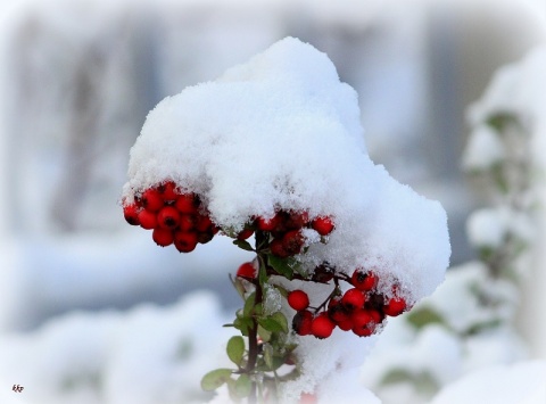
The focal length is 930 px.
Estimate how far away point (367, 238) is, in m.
0.302
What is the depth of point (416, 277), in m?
0.299
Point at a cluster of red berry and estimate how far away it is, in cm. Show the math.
Location: (346, 308)
Edge pixels: (294, 319), (403, 298)
Apparent size = √((403 − 294)² + (319 − 298)²) = 111 px
Real size ≈ 3.6 cm
Depth = focal length × real size ÷ apparent size = 930 × 3.6 ÷ 111 = 30.2 cm
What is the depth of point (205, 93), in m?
0.304
